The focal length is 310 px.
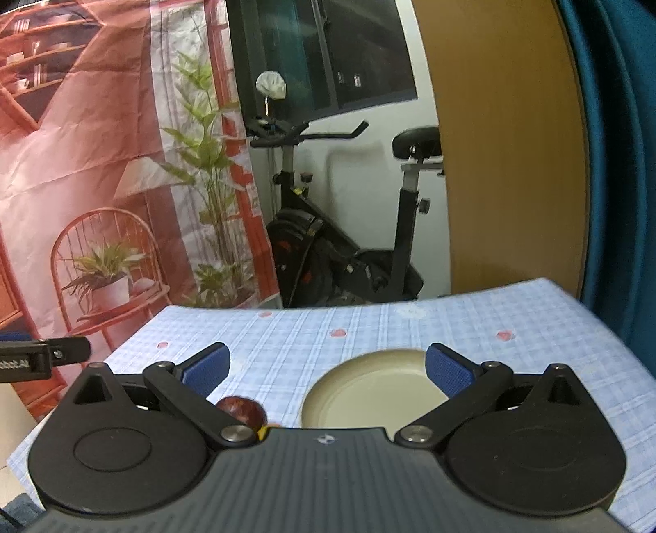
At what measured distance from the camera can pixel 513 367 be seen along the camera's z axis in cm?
33.3

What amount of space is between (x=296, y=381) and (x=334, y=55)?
4.809ft

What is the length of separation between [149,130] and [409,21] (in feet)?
3.80

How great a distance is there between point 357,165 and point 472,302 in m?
1.13

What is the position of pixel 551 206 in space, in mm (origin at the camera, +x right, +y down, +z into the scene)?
(435, -139, 475)

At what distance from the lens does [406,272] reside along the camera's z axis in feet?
3.97

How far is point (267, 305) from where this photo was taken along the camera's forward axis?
1.43 metres

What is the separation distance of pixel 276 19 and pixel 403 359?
5.885 ft

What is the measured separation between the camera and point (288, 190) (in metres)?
1.37

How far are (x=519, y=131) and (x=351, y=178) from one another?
1094 millimetres

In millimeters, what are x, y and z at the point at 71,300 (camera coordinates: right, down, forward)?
(-841, 76, 757)

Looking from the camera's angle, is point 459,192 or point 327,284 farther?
point 327,284

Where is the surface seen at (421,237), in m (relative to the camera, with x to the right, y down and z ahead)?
(0.394, -0.170, 1.253)

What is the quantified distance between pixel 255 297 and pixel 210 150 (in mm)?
671

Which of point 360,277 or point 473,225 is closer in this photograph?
point 473,225

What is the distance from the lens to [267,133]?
1.23 metres

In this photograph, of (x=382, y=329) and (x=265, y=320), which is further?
(x=265, y=320)

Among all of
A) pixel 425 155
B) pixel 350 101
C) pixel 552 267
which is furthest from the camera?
pixel 350 101

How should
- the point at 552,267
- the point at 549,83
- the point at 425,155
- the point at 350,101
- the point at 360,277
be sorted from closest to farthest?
the point at 549,83 → the point at 552,267 → the point at 425,155 → the point at 360,277 → the point at 350,101

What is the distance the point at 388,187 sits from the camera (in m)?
1.42

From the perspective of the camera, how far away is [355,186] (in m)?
1.51

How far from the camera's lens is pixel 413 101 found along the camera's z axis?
114.0cm

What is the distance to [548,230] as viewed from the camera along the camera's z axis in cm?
49.7
